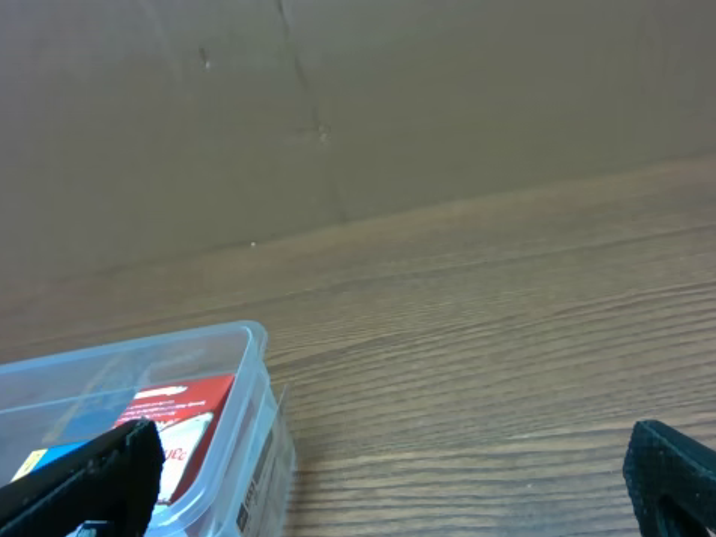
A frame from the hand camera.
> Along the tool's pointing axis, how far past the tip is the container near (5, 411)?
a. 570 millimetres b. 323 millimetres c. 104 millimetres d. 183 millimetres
d.
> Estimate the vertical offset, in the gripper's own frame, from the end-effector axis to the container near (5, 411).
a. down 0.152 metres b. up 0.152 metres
a.
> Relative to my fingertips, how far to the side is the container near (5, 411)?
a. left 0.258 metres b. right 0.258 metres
a.
